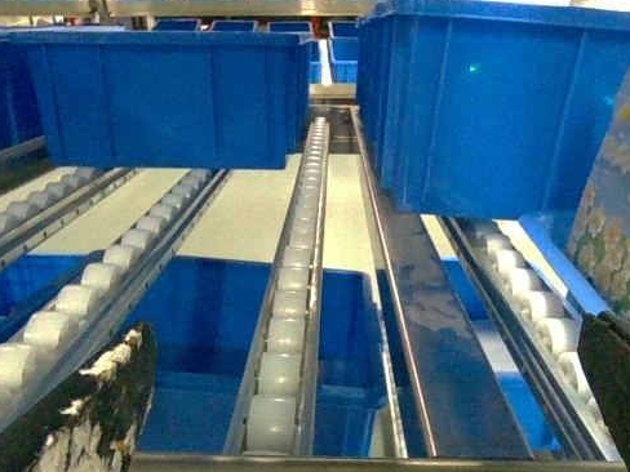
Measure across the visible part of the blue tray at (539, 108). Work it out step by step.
True size ≈ 16.1 cm
Edge pixels: (532, 211), (547, 6)
Apparent size = √((547 − 532)² + (211 − 6)²) = 206 px
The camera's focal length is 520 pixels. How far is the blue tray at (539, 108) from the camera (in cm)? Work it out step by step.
Distance from the camera = focal length × true size / apparent size = 520 × 16.1 / 206 = 40.6 cm
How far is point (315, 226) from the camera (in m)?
0.498
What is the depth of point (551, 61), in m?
0.389
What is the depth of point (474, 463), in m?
0.197
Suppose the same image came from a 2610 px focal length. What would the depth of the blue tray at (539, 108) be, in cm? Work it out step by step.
Distance from the camera = focal length × true size / apparent size = 2610 × 16.1 / 206 = 204.0 cm
